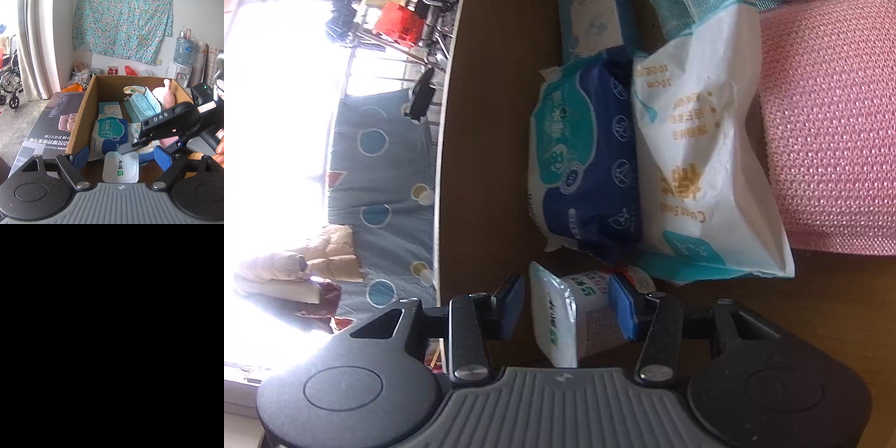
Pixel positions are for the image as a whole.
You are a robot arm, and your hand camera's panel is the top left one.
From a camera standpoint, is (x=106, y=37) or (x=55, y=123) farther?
(x=106, y=37)

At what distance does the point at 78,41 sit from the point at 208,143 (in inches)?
75.44

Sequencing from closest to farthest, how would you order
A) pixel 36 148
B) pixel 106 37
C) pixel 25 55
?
pixel 36 148 < pixel 25 55 < pixel 106 37

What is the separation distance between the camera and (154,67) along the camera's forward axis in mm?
1800

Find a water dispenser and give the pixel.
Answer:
[180, 74]

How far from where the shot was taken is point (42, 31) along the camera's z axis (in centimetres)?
103.4

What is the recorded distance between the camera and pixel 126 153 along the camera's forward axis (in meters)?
0.22

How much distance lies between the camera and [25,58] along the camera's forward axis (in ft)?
3.55

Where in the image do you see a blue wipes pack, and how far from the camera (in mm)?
(110,132), 310 mm

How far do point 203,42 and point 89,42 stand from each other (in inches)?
65.15

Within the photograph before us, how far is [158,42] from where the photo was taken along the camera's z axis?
155.4cm

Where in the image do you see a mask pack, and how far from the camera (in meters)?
[110,108], 0.423 meters

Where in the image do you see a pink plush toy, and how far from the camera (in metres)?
[166, 96], 0.378 metres

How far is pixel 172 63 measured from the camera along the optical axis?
1614 millimetres

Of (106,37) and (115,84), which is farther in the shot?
(106,37)

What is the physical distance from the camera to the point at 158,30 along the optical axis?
1.46 m

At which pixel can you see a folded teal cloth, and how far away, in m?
(142,106), 0.403 m

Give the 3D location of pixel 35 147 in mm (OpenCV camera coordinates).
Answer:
(-268, 120, 378)

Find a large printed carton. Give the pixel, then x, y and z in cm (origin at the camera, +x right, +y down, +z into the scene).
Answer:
(51, 124), at (-24.4, 4.7, 47.9)

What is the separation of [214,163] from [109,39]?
185.6 centimetres

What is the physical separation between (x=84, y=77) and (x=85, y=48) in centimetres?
45.1

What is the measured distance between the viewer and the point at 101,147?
274 mm

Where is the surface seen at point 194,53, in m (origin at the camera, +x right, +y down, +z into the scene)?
(1.186, -0.892, 1.462)
